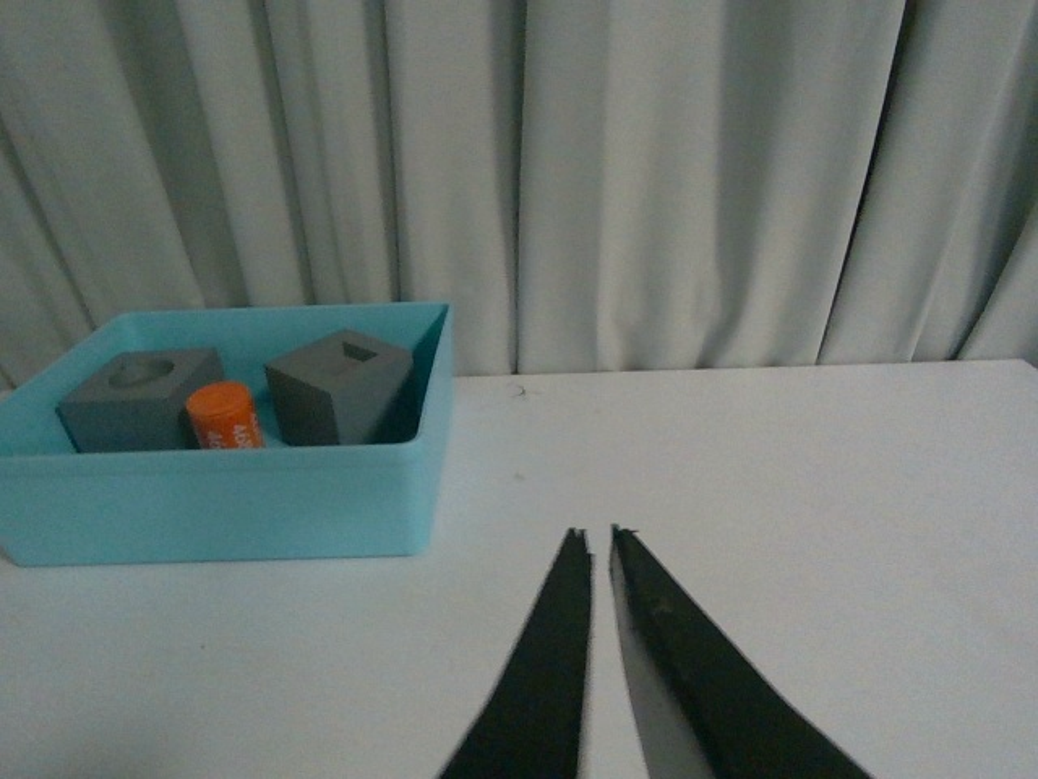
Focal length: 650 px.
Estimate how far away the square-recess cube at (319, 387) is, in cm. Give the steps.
Physical span ≈ 11.1 cm
Edges: (270, 389), (403, 385)
Span in pixels = √((403 − 270)² + (389 − 385)²) = 133 px
Depth = focal length × physical span / span in pixels = 650 × 11.1 / 133 = 54.2 cm
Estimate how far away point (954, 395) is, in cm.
64.0
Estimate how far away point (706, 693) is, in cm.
6.6
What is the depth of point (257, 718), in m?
0.361
